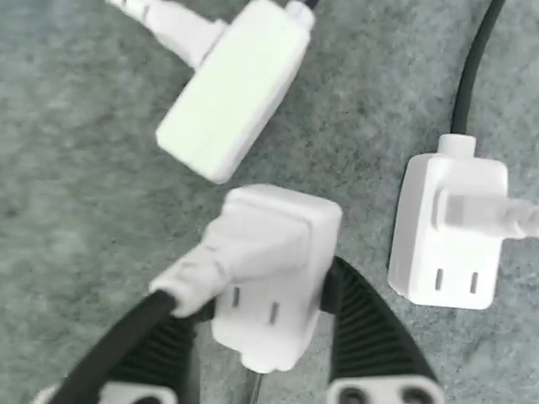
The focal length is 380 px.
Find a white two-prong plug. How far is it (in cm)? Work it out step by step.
Position in the image: (457, 215)
Edge pixels: (455, 306), (477, 157)
Span in pixels = √((477 − 455)² + (306 − 157)²) = 151 px
True span ≈ 5.0 cm
Distance from the camera = focal length × true span / span in pixels = 380 × 5.0 / 151 = 12.6 cm
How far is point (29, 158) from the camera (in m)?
0.128
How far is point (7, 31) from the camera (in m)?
0.121
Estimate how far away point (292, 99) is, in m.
0.134
